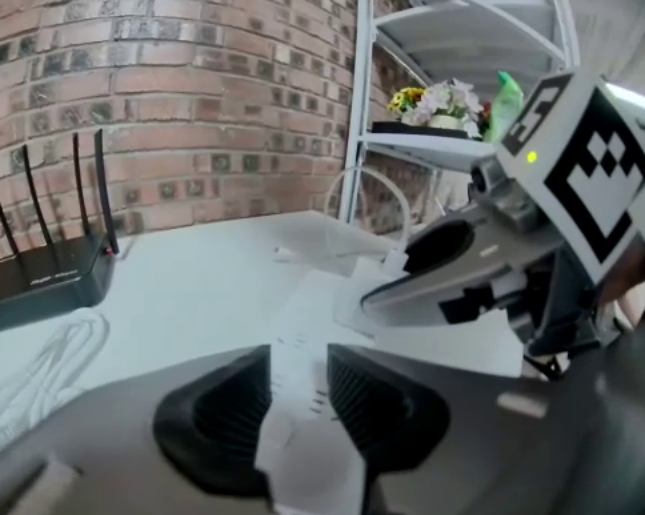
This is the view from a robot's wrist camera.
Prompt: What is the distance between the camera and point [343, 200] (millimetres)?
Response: 670 millimeters

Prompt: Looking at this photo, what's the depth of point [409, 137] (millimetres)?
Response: 481 millimeters

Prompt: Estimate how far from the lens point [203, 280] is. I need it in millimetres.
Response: 244 millimeters

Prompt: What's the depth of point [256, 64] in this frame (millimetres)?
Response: 341 millimeters

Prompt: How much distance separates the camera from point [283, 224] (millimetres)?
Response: 492 millimeters

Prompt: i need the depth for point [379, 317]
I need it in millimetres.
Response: 143 millimeters

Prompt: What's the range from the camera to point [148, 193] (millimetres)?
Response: 314 millimeters

